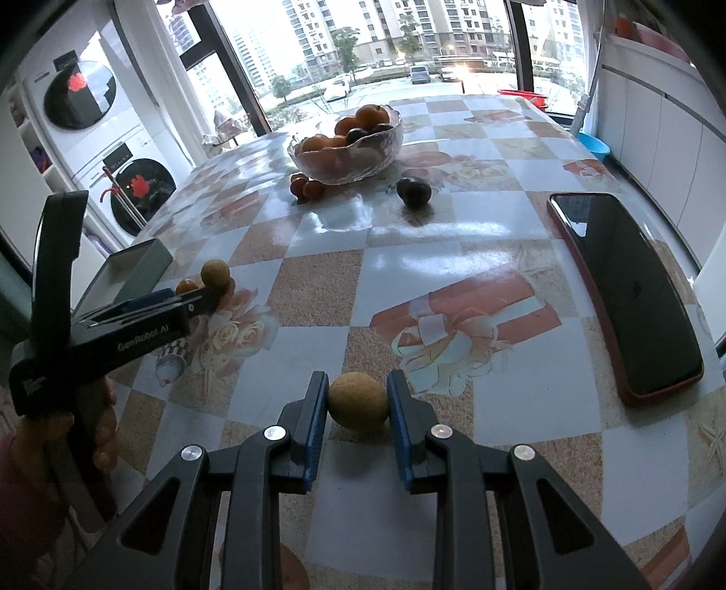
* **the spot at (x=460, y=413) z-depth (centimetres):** 11
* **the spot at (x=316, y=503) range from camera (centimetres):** 10
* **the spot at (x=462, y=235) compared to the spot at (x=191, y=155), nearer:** spot at (x=462, y=235)
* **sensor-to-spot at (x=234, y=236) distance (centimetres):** 27
